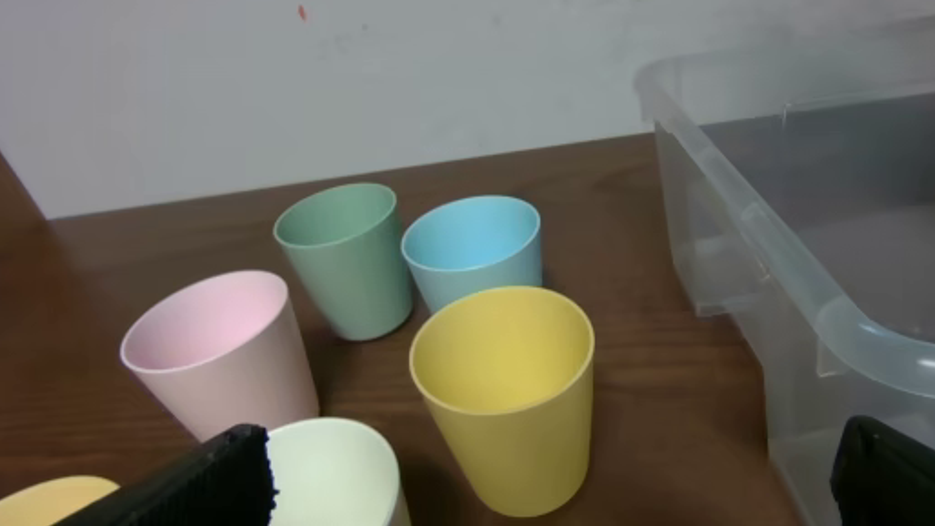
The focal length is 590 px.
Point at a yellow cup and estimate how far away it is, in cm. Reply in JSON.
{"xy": [502, 350], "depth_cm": 28.5}
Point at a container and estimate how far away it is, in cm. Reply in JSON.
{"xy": [834, 297], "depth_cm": 16.8}
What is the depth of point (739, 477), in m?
0.268
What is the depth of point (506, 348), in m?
0.284
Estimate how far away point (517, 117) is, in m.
0.584
